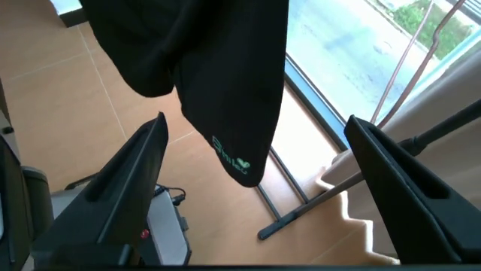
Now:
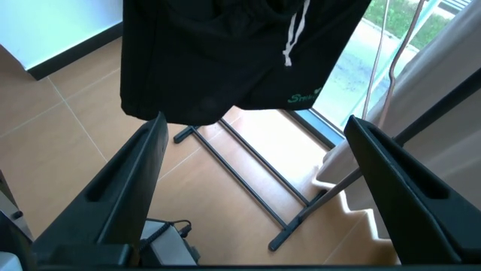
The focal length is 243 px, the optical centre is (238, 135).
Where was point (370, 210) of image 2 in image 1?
[370, 222]
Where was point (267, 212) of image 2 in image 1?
[264, 201]
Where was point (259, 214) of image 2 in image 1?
[256, 201]
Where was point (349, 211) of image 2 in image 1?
[348, 218]
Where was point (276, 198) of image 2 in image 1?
[277, 189]
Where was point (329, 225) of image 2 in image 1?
[324, 227]
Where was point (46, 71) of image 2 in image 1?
[77, 19]
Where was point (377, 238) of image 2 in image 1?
[371, 251]
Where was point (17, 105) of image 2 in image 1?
[45, 47]
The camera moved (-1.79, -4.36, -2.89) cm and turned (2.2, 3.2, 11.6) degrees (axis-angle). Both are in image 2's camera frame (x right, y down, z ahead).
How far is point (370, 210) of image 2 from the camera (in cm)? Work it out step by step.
Match in image 1: (370, 222)
Lens distortion: small
With the camera's turn undone = (370, 222) rotated by (-2.2, -3.2, -11.6) degrees = (370, 203)
Parallax in y = 203 - 210 = -7 px, too small to triangulate
Estimated depth ≈ 122.4 cm
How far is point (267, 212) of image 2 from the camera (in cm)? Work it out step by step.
Match in image 1: (264, 201)
Lens distortion: small
With the camera's turn undone = (264, 201) rotated by (-2.2, -3.2, -11.6) degrees = (264, 205)
Parallax in y = 205 - 212 = -7 px, too small to triangulate
Estimated depth ≈ 121.4 cm
